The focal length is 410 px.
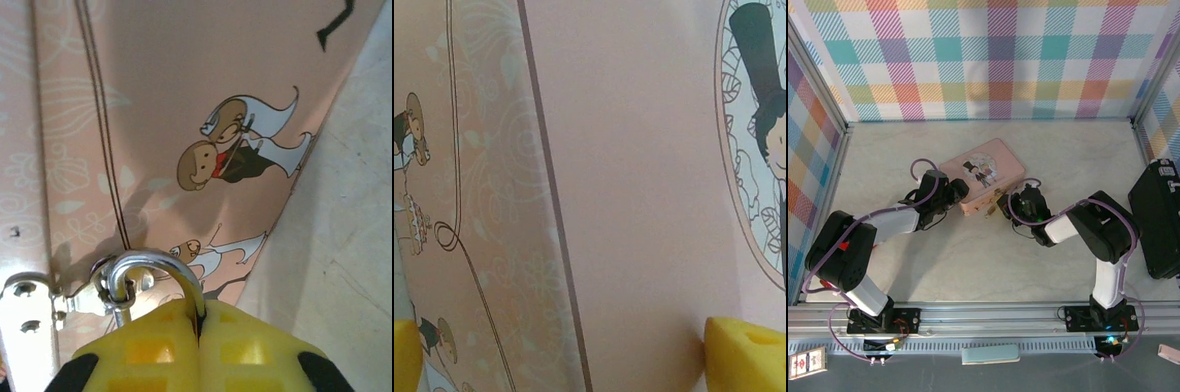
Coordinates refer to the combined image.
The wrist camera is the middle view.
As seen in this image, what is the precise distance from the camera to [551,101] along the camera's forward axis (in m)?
0.069

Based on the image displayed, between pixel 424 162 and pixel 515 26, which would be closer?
pixel 515 26

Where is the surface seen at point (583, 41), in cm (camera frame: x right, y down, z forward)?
(-0.1, -2.9, 7.5)

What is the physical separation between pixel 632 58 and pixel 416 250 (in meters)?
0.081

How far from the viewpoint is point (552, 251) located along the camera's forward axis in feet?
0.225

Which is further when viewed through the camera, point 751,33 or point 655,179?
point 751,33

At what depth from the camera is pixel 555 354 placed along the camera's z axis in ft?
0.235

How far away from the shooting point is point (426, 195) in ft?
0.337

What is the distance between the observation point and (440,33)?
3.21 inches

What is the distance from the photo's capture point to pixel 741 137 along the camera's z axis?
114mm

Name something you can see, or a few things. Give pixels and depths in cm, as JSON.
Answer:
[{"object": "tin", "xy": [642, 147], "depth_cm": 8.4}]

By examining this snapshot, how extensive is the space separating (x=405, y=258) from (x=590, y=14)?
93mm

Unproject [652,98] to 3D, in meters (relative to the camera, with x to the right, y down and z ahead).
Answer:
(0.013, -0.021, 0.088)

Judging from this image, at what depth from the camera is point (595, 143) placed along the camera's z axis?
0.247 ft

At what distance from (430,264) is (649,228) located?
0.205 ft

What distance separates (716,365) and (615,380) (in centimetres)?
2.5

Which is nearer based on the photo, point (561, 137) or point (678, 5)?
point (561, 137)

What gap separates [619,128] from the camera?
8.0 centimetres
